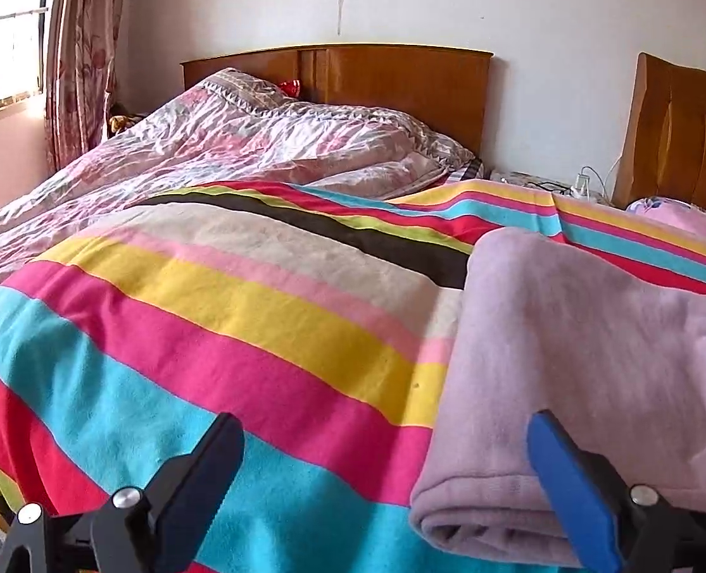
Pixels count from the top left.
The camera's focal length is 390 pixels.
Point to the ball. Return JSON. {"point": null}
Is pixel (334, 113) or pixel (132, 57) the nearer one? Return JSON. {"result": "pixel (334, 113)"}
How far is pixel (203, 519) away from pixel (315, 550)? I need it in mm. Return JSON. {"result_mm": 59}
